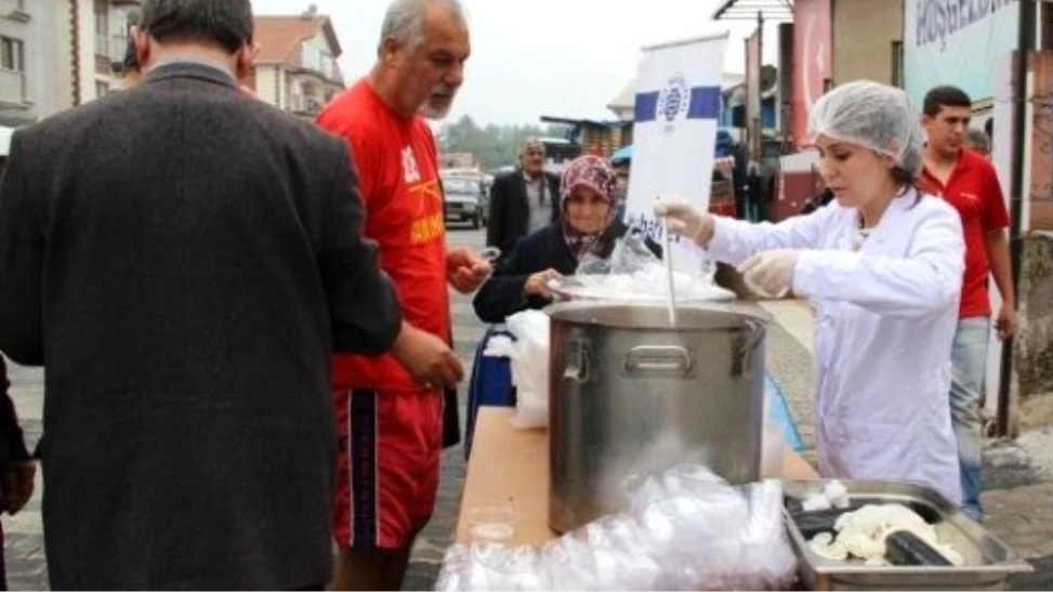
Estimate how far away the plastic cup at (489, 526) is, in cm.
204.9
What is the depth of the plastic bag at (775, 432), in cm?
235.4
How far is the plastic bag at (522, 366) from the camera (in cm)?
279.1
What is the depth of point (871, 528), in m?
1.738
